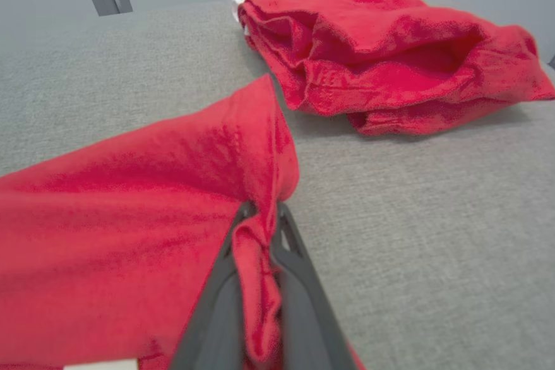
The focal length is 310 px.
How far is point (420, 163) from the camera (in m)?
0.164
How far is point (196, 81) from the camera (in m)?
0.209
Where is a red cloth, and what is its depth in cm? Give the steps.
Location: (376, 57)
Edge pixels: (264, 59), (538, 59)
Size in the image = 538 − 264 = 274 px
Actual size ≈ 14.9 cm
Depth = focal length × actual size / size in the image = 310 × 14.9 / 274 = 16.9 cm
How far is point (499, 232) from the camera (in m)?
0.140
